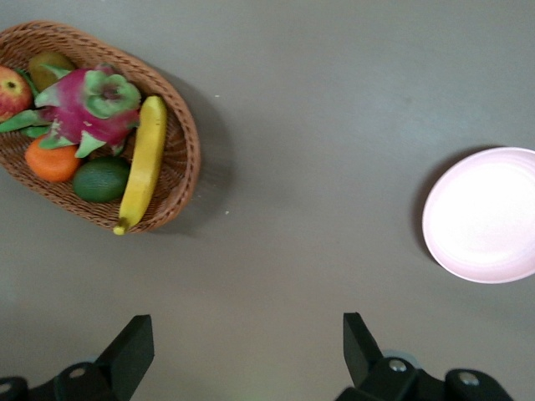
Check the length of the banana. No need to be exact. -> Somewhere around 19 centimeters.
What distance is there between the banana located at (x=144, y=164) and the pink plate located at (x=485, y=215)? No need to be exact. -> About 49 centimeters apart.
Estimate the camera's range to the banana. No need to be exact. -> About 46 centimeters from the camera.
